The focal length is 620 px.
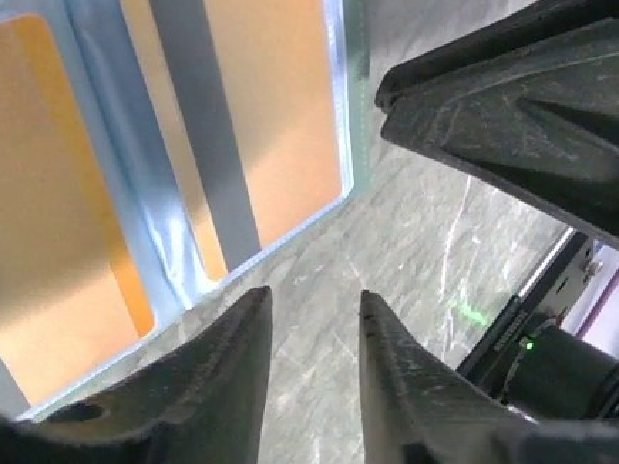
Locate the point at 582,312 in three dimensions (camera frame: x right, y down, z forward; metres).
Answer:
(0.230, 0.068, 0.504)

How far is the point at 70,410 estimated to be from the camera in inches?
3.08

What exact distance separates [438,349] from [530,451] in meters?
0.32

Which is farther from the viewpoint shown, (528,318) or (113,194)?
(528,318)

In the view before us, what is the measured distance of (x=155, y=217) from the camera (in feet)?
0.53

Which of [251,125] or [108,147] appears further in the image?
[251,125]

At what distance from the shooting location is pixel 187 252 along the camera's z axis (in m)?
0.18

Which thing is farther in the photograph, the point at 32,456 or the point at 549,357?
the point at 549,357

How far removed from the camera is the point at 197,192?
170 mm

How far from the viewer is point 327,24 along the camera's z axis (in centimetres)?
18.0

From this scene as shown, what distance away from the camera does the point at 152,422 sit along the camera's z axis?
0.235 feet

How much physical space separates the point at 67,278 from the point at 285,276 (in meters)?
0.08

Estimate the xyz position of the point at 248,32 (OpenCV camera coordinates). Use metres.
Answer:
(-0.016, -0.052, 0.160)

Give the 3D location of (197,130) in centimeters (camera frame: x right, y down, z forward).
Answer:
(-2.9, -2.7, 16.2)

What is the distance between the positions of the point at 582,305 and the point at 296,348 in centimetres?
34.2

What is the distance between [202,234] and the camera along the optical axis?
0.18m

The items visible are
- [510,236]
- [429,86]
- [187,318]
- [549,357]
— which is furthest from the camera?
[549,357]

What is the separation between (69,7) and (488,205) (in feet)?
0.77

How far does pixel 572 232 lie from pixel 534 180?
28.4 centimetres

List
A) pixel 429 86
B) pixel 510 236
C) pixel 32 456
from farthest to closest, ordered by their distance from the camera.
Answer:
pixel 510 236 → pixel 429 86 → pixel 32 456

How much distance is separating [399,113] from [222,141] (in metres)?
0.05

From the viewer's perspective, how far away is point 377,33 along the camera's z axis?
7.82 inches

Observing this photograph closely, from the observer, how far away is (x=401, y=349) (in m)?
0.10
